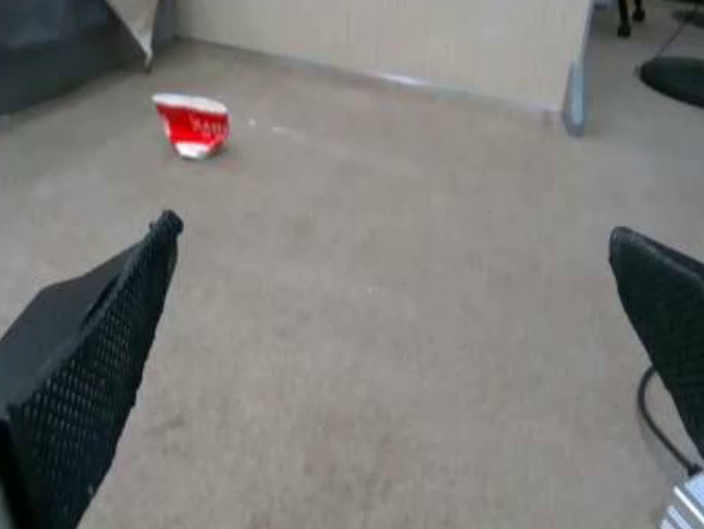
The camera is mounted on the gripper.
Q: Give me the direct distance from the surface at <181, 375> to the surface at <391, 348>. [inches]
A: 9.6 inches
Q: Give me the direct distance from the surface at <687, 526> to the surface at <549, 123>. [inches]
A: 36.0 inches
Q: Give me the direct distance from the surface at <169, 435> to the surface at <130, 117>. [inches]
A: 29.6 inches
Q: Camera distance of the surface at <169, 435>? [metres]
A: 0.506 metres
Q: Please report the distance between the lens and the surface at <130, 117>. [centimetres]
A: 109.3 centimetres
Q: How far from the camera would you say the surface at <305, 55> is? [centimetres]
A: 144.9 centimetres
